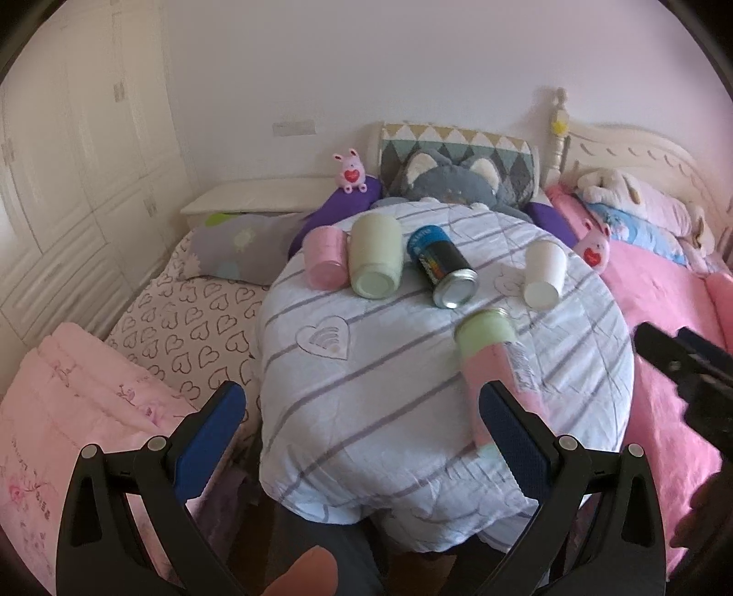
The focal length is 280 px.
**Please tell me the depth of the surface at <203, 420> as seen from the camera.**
3.0 in

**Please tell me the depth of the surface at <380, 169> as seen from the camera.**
43.2 in

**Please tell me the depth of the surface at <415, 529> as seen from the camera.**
9.5 in

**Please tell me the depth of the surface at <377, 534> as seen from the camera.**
13.7 in

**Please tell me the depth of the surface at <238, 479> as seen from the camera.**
22.5 in

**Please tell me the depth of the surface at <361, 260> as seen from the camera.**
13.3 in

